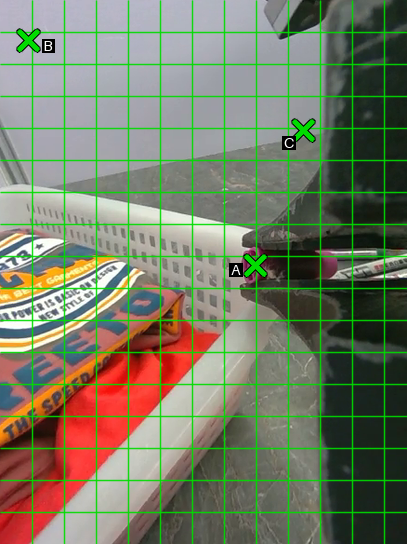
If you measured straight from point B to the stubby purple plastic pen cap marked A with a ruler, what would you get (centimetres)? 68.9 centimeters
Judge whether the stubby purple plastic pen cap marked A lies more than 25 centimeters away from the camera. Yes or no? no
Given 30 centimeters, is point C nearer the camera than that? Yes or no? no
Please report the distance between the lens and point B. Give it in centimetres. 59.4 centimeters
